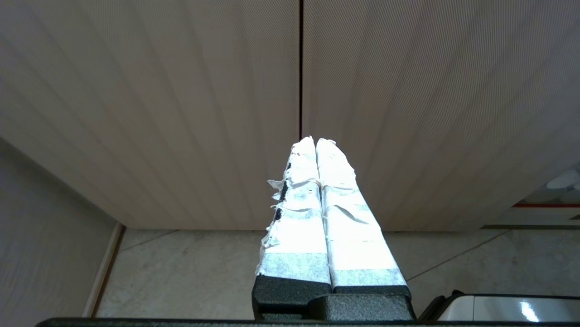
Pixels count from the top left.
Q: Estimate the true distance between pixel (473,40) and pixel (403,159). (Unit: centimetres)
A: around 19.7 cm
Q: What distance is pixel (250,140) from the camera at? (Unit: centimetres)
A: around 39.4 cm
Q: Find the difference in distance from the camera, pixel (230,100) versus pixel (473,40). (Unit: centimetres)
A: around 6.9 cm
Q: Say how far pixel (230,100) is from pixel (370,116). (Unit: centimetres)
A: around 16.4 cm
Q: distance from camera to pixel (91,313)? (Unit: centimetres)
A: around 64.9 cm
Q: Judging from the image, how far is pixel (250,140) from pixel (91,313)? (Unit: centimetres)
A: around 58.7 cm
